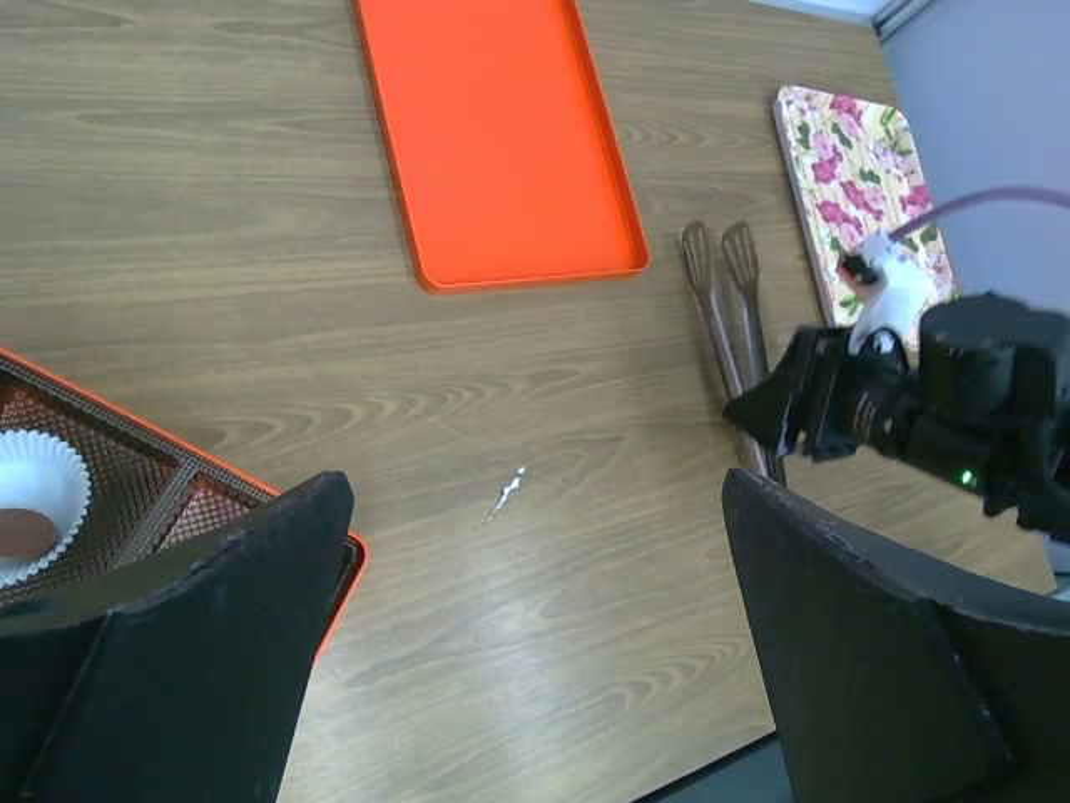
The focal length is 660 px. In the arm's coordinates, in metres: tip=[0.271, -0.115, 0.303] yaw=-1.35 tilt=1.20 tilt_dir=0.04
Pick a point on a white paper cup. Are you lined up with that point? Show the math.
White paper cup: pixel (42, 472)
Where the gripper would land, going straight down: (359, 548)
Offset right in the image ≈ -0.158 m
Offset up in the image ≈ 0.035 m
Image right, in the arm's axes = (cos(yaw), sin(yaw)) = (cos(-1.35), sin(-1.35)) = (0.219, -0.976)
Image up, in the arm's axes = (-sin(yaw), cos(yaw)) = (0.976, 0.219)
Move = offset right * image right + offset up * image up = -0.158 * (0.219, -0.976) + 0.035 * (0.976, 0.219) = (0.000, 0.162) m
Target = tip + move = (0.271, -0.115) + (0.000, 0.162) = (0.271, 0.047) m
Distance to move = sqrt(0.000^2 + 0.162^2) = 0.162 m
Lined up (within 0.02 m)? 0.162 >= 0.02, so no
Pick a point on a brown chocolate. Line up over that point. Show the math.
Brown chocolate: pixel (27, 534)
Where the gripper would land, going straight down: (359, 548)
Offset right in the image ≈ -0.160 m
Offset up in the image ≈ 0.004 m
Image right, in the arm's axes = (cos(yaw), sin(yaw)) = (cos(-1.35), sin(-1.35)) = (0.219, -0.976)
Image up, in the arm's axes = (-sin(yaw), cos(yaw)) = (0.976, 0.219)
Move = offset right * image right + offset up * image up = -0.160 * (0.219, -0.976) + 0.004 * (0.976, 0.219) = (-0.031, 0.157) m
Target = tip + move = (0.271, -0.115) + (-0.031, 0.157) = (0.240, 0.042) m
Distance to move = sqrt((-0.031)^2 + 0.157^2) = 0.160 m
Lined up to begin with (within 0.02 m)? 0.160 >= 0.02, so no
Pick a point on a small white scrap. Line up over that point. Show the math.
Small white scrap: pixel (522, 469)
Where the gripper would land, going straight down: (359, 548)
Offset right in the image ≈ 0.121 m
Offset up in the image ≈ 0.062 m
Image right, in the arm's axes = (cos(yaw), sin(yaw)) = (cos(-1.35), sin(-1.35)) = (0.219, -0.976)
Image up, in the arm's axes = (-sin(yaw), cos(yaw)) = (0.976, 0.219)
Move = offset right * image right + offset up * image up = 0.121 * (0.219, -0.976) + 0.062 * (0.976, 0.219) = (0.087, -0.105) m
Target = tip + move = (0.271, -0.115) + (0.087, -0.105) = (0.358, -0.220) m
Distance to move = sqrt(0.087^2 + (-0.105)^2) = 0.136 m
Lined up to begin with (within 0.02 m)? 0.136 >= 0.02, so no
